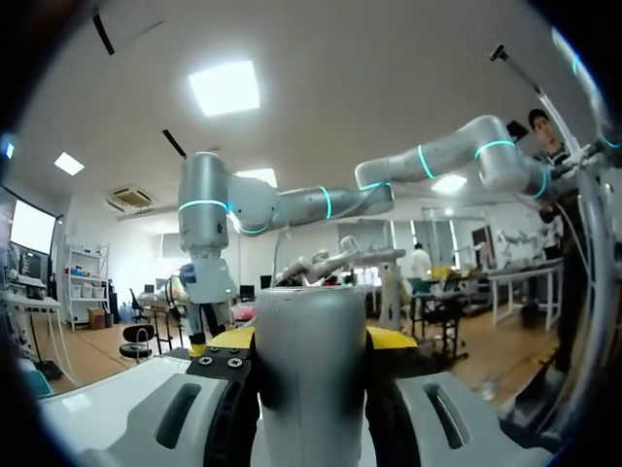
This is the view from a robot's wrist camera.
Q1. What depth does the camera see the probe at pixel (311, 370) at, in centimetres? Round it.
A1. I'd estimate 7 centimetres.

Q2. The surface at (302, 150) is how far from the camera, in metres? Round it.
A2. That's 2.56 metres.

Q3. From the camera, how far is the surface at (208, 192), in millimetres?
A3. About 326 millimetres.

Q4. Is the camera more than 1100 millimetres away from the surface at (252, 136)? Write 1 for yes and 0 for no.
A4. 1

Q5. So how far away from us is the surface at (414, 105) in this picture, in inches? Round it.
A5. Looks like 67 inches.

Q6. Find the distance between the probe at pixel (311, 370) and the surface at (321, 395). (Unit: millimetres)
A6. 13 millimetres or so.

